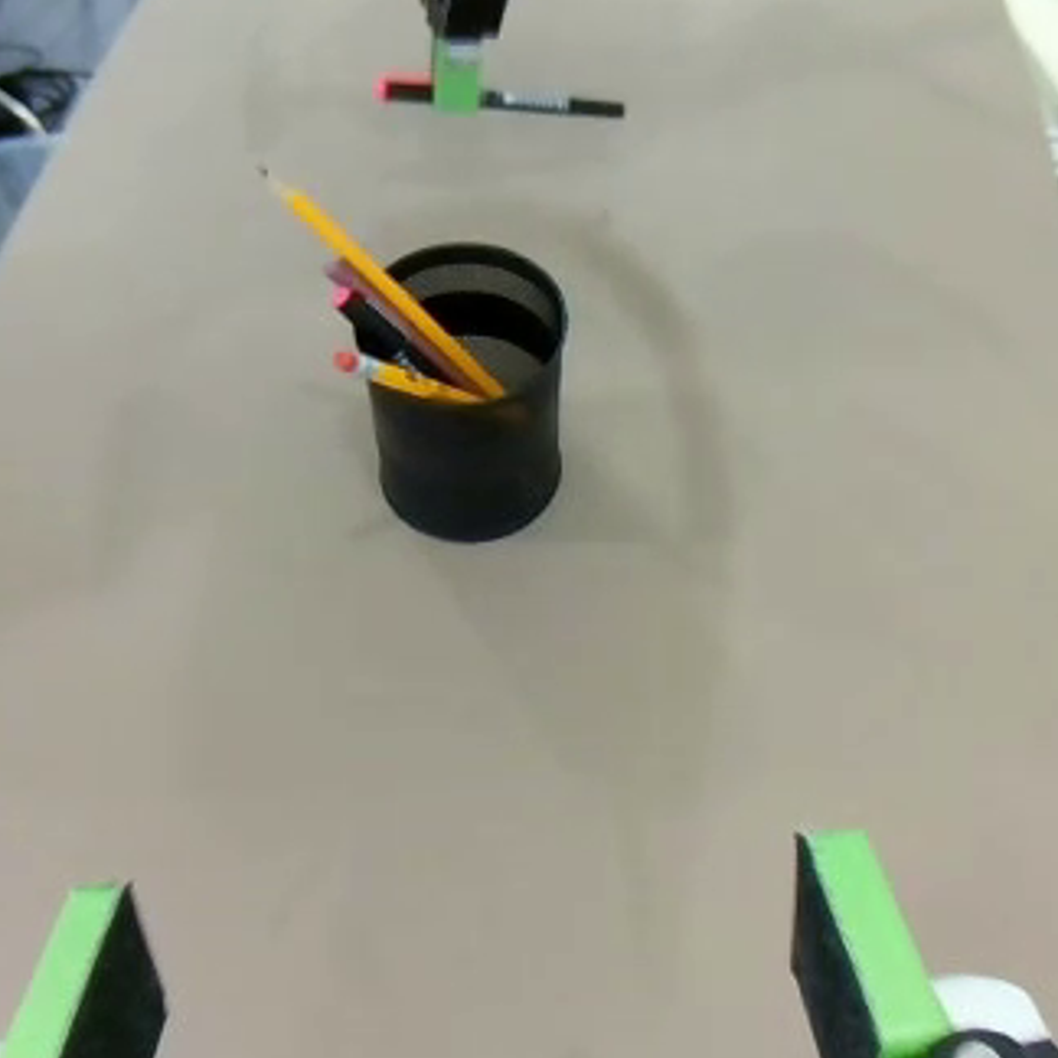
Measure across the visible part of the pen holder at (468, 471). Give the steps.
Actual size ~ 12.5 cm
Edges: (459, 540), (471, 247)
Size in the image = sqrt((471 - 459)**2 + (540 - 247)**2) = 293 px
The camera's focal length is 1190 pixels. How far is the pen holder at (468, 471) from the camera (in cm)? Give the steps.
Depth = focal length * actual size / size in the image = 1190 * 12.5 / 293 = 50.8 cm
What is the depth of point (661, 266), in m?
0.59
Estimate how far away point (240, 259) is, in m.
0.61
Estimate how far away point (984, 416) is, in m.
0.54
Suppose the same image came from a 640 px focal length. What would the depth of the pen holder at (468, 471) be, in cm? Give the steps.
Depth = focal length * actual size / size in the image = 640 * 12.5 / 293 = 27.3 cm
